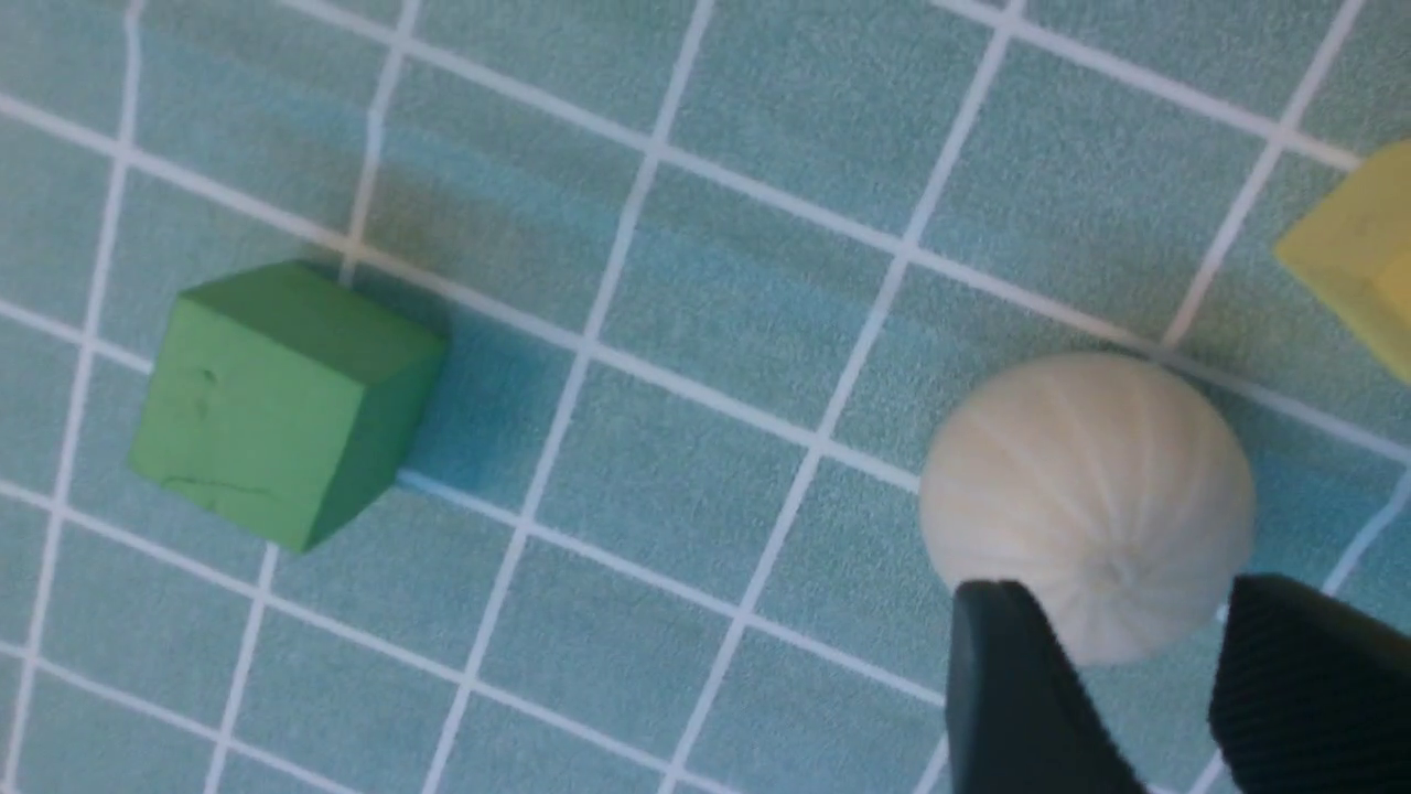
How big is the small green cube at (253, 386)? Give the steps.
Physical span ≈ 4.6 cm
Endpoints: (164, 343), (401, 459)
Span in pixels = √((401 - 164)² + (459 - 343)²) = 264 px
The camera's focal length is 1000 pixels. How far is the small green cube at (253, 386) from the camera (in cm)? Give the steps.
Distance = focal length × physical span / span in pixels = 1000 × 4.6 / 264 = 17.4 cm
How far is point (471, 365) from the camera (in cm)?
19.7
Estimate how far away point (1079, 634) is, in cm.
15.5
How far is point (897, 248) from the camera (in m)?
0.179
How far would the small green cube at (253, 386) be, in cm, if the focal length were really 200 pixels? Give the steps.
Distance = focal length × physical span / span in pixels = 200 × 4.6 / 264 = 3.5 cm
